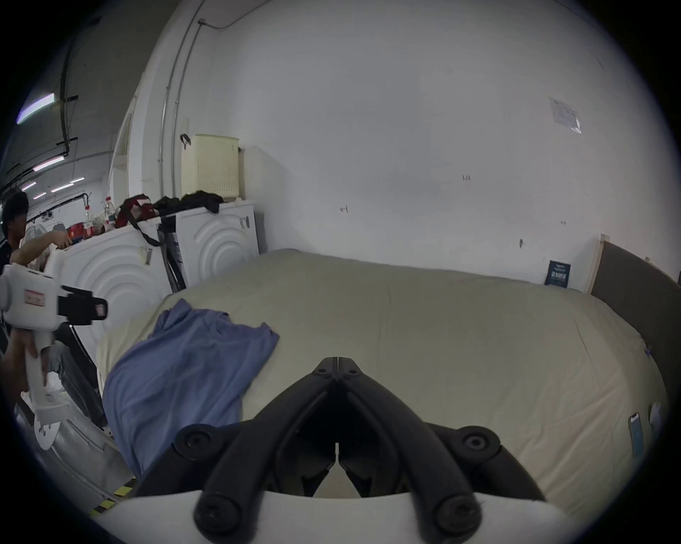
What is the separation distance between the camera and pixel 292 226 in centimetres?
125.7

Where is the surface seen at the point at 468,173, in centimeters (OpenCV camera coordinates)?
(60.3, -46.7, 75.0)

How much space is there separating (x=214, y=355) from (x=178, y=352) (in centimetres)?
11.2

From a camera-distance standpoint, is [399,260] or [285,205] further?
[285,205]

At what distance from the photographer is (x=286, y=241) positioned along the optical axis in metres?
1.315

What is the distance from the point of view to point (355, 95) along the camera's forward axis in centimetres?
81.5

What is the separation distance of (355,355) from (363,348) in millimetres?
27

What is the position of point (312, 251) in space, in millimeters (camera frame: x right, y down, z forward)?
(-175, -133, 1250)

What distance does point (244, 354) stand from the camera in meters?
0.389

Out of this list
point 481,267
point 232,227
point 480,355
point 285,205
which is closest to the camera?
point 480,355

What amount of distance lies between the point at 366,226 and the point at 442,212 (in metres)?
0.401

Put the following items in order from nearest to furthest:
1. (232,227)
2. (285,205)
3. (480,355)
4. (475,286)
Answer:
1. (480,355)
2. (475,286)
3. (232,227)
4. (285,205)

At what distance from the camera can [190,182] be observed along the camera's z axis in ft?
3.110

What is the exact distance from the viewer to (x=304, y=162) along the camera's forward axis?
107.1 cm

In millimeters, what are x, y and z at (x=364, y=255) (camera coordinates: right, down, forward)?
(131, -95, 1117)

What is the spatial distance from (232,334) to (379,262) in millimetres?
831

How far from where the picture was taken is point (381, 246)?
1.058m

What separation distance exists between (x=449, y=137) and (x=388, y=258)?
709 mm

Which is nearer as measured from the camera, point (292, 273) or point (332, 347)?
point (332, 347)

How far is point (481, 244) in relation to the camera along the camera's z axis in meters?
0.829

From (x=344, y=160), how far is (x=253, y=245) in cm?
77.0

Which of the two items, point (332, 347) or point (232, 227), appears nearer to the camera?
point (332, 347)

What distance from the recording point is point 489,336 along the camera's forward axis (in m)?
0.415
